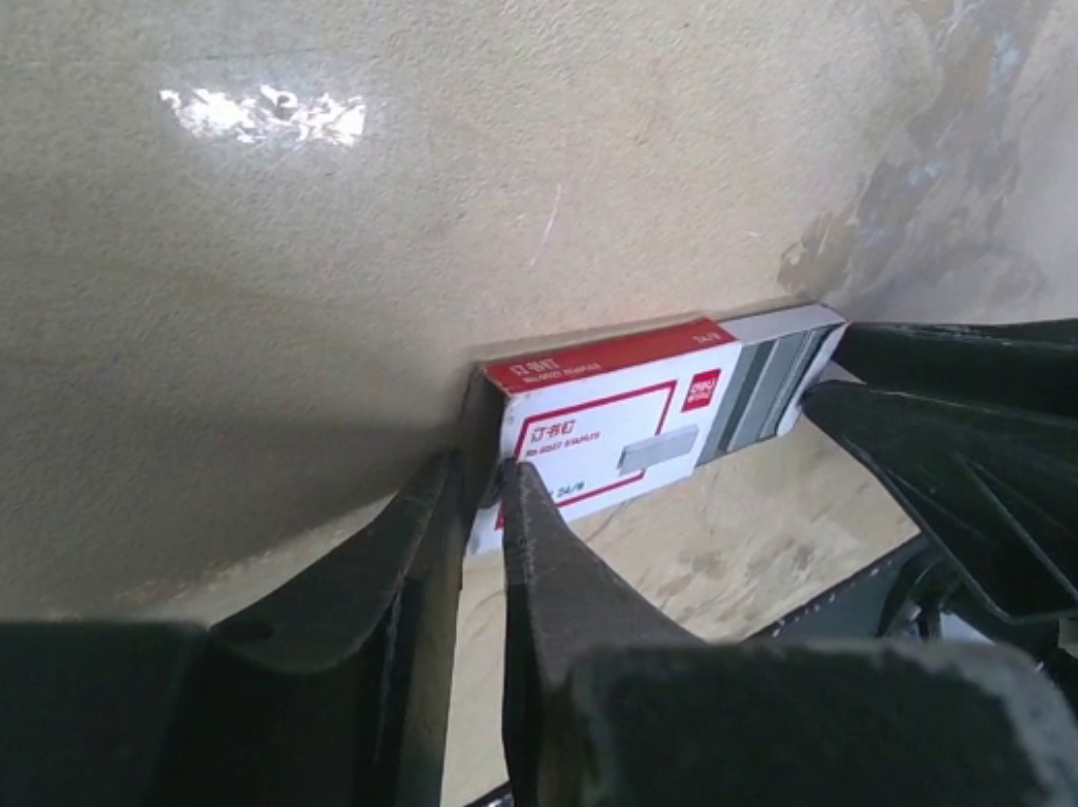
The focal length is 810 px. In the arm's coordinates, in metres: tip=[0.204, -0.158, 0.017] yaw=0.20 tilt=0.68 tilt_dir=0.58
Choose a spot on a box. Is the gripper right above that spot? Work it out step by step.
Box: pixel (608, 415)
Where the gripper would land: (483, 471)
Offset right in the image ≈ 0.029 m
Offset up in the image ≈ 0.000 m
Image right, in the arm's axes = (cos(yaw), sin(yaw)) = (cos(0.20), sin(0.20)) = (0.980, 0.199)
Image up, in the arm's axes = (-sin(yaw), cos(yaw)) = (-0.199, 0.980)
Move = offset right × image right + offset up × image up = 0.029 × (0.980, 0.199) + 0.000 × (-0.199, 0.980) = (0.028, 0.006) m
Target = tip + move = (0.204, -0.158) + (0.028, 0.006) = (0.232, -0.152) m
Length of the move = √(0.028² + 0.006²) = 0.029 m
Lined up (within 0.02 m)? 0.029 ≥ 0.02, so no
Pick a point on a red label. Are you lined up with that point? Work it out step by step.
Red label: pixel (705, 382)
Where the gripper would land: (483, 471)
Offset right in the image ≈ 0.058 m
Offset up in the image ≈ -0.005 m, after correcting for the viewing angle (in raw pixels, the point is above the landing spot)
Image right, in the arm's axes = (cos(yaw), sin(yaw)) = (cos(0.20), sin(0.20)) = (0.980, 0.199)
Image up, in the arm's axes = (-sin(yaw), cos(yaw)) = (-0.199, 0.980)
Move = offset right × image right + offset up × image up = 0.058 × (0.980, 0.199) + (-0.005) × (-0.199, 0.980) = (0.058, 0.007) m
Target = tip + move = (0.204, -0.158) + (0.058, 0.007) = (0.262, -0.151) m
Length of the move = √(0.058² + 0.007²) = 0.058 m
Lined up (within 0.02 m)? 0.058 ≥ 0.02, so no
